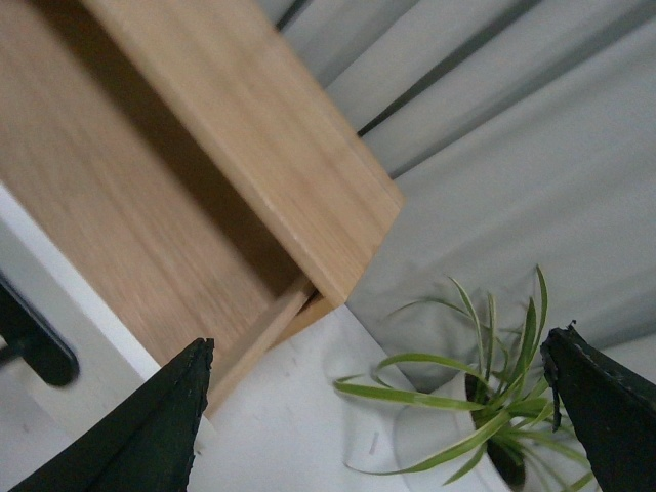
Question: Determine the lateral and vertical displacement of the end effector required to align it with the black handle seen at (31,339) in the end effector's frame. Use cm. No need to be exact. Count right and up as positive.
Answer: (-13, -4)

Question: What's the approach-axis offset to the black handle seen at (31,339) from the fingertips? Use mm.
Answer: 48

